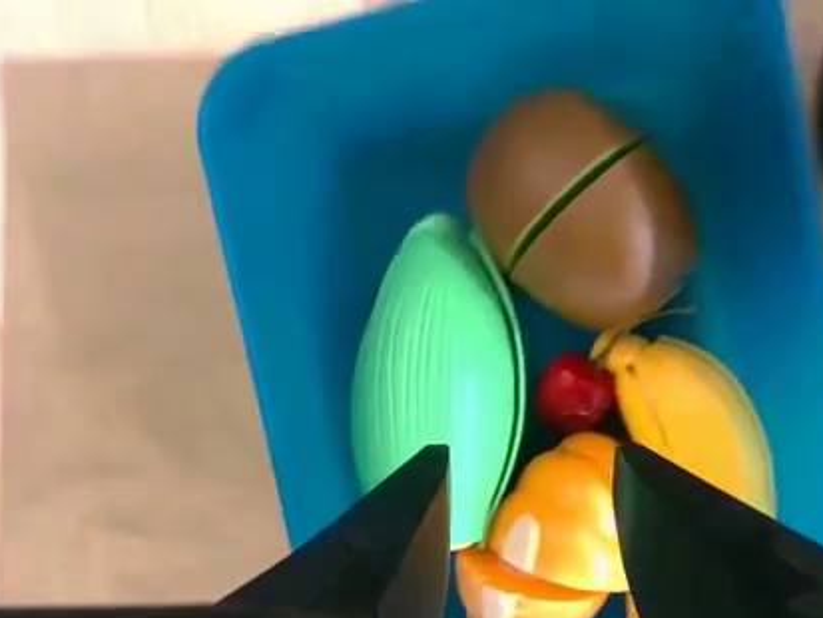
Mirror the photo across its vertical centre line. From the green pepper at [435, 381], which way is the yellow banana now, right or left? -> left
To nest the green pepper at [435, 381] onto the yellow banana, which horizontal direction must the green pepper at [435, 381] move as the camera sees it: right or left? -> right
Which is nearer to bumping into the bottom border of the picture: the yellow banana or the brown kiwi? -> the yellow banana
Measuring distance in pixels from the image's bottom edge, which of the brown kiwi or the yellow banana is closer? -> the yellow banana
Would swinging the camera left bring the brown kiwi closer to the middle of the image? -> no
